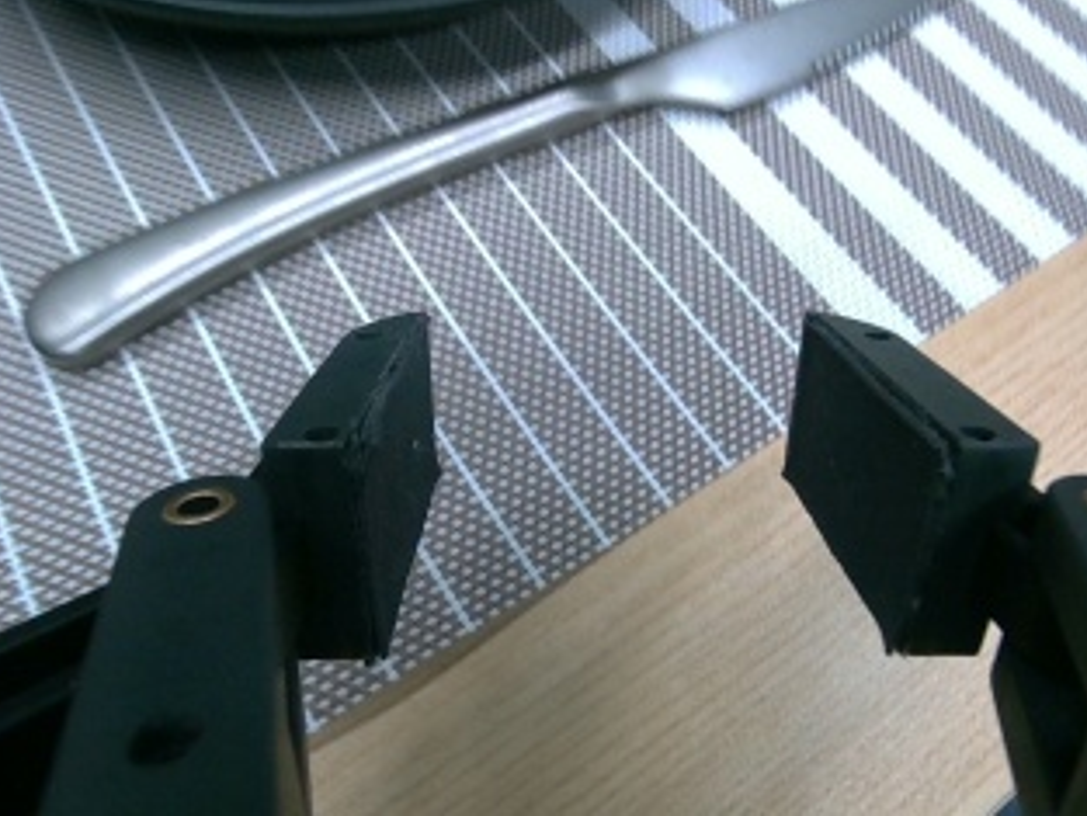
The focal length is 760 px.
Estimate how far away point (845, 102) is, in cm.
16.7
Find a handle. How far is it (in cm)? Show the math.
Location: (133, 286)
Opposite edges: (34, 336), (554, 87)
Apparent size = √((554 − 34)² + (336 − 87)²) = 577 px
Physical size ≈ 10.5 cm
Distance from the camera = focal length × physical size ÷ apparent size = 760 × 10.5 ÷ 577 = 13.8 cm
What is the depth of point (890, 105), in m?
0.168
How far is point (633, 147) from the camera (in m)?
0.157
